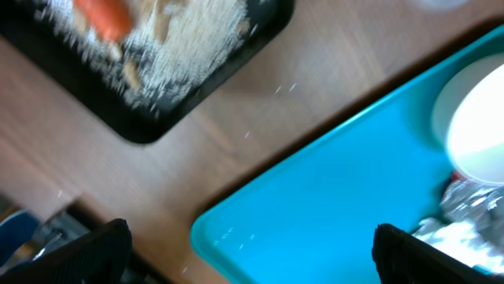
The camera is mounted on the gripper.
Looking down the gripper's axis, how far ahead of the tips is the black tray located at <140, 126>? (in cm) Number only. 16.0
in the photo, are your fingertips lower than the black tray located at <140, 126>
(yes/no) Yes.
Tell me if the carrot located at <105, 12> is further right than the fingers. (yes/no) No.
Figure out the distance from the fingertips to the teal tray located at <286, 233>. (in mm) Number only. 244
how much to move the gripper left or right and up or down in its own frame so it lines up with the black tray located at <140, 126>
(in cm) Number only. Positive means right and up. -11.0, -2.4
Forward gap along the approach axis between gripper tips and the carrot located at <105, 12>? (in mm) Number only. 140
